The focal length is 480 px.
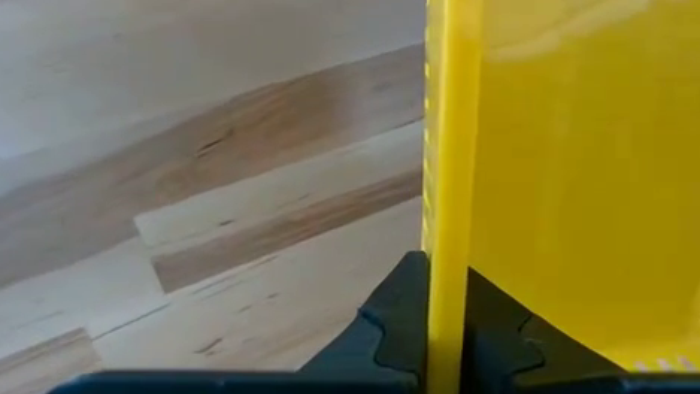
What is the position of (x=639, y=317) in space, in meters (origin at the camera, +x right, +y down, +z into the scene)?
(0.133, 0.055, 0.210)

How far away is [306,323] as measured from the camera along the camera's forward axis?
289mm

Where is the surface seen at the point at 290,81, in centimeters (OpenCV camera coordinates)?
(-3.2, -6.3, 26.7)

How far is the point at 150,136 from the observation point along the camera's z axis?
252 mm

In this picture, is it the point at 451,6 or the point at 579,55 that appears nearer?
the point at 451,6

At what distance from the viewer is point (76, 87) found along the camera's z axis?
0.240 metres

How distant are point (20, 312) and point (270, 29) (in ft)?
0.612

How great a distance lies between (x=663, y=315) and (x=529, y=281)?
0.235 feet

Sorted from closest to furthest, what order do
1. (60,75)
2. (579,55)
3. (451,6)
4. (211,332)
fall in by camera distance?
(451,6) < (579,55) < (60,75) < (211,332)

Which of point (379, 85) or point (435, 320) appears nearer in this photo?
point (435, 320)

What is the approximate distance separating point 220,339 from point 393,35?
19.8cm

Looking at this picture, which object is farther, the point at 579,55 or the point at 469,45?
the point at 579,55

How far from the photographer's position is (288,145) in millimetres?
271

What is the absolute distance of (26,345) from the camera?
0.250m

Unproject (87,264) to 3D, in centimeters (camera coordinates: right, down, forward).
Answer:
(-13.0, 3.4, 25.2)

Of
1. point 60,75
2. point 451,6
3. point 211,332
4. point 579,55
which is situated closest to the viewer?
point 451,6

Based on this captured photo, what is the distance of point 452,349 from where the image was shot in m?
0.073

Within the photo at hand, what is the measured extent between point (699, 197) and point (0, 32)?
319mm

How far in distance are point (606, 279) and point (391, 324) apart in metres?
0.172

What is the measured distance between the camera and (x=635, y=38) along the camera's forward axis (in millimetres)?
176

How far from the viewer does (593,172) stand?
0.190 metres

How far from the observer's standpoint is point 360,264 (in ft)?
0.961

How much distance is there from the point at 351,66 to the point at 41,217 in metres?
0.173
